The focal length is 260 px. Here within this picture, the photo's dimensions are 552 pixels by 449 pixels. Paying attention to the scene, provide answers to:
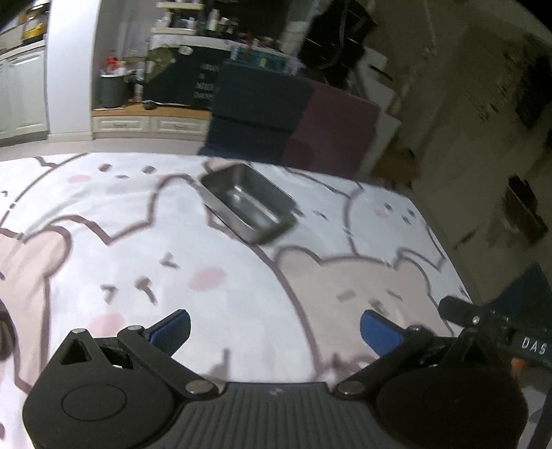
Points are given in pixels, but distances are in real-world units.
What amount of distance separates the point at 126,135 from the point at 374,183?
7.748 feet

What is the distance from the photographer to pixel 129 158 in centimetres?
41.7

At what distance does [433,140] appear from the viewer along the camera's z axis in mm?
2424

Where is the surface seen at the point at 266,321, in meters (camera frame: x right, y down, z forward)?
(-0.010, 0.085, 0.310)

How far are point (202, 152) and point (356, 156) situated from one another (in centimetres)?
155.6

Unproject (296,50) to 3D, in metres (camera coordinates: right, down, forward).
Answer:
(0.149, -1.433, 1.422)

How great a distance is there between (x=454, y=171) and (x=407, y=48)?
1.394 meters

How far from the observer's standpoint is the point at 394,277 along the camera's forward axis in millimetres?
437

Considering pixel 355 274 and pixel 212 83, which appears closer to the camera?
pixel 355 274

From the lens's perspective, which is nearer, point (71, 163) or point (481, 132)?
point (71, 163)

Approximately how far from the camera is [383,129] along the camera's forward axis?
209.4cm

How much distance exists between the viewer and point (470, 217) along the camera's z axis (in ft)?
6.650

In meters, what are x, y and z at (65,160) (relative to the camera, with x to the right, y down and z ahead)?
(-0.419, -0.184, 0.362)

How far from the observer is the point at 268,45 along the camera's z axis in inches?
60.56

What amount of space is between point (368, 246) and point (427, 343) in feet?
1.337

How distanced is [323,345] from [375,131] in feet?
7.715

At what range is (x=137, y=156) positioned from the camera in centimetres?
42.6

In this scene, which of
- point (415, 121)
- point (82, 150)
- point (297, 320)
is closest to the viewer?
point (297, 320)

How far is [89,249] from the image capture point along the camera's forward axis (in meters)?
0.282

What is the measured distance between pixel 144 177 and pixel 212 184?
0.128m

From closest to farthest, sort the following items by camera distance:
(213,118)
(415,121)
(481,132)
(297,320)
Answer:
(297,320), (213,118), (481,132), (415,121)

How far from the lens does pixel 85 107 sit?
4.411 ft

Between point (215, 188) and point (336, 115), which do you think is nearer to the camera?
point (215, 188)
